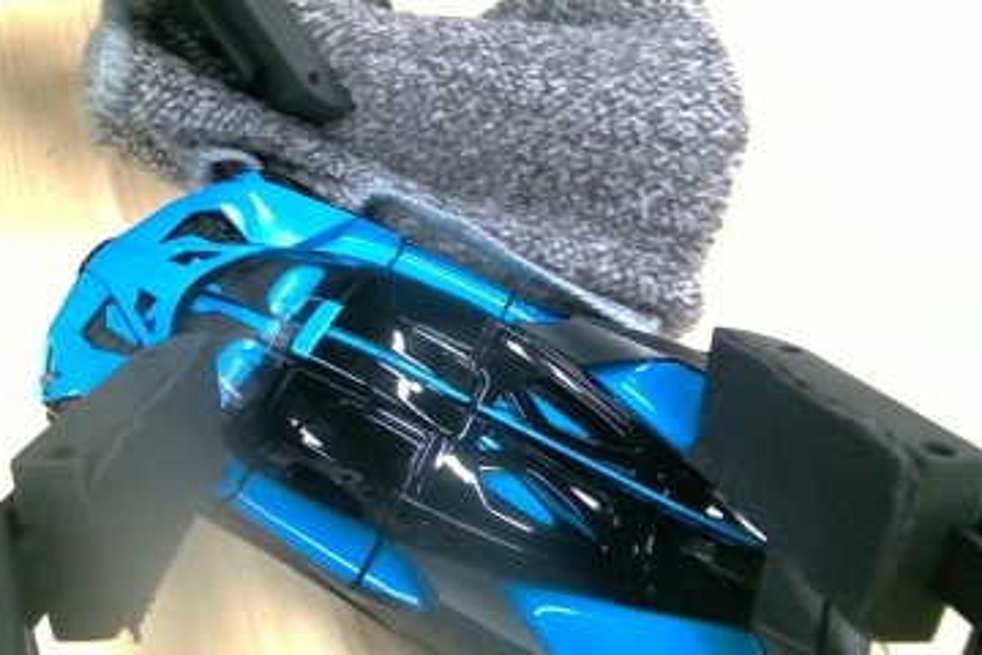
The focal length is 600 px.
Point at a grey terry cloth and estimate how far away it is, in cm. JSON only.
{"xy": [536, 143], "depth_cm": 12.0}
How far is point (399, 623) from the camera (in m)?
0.078
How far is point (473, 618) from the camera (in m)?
0.073
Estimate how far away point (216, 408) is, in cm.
8.1
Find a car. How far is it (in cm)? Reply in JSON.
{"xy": [459, 421], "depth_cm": 8.4}
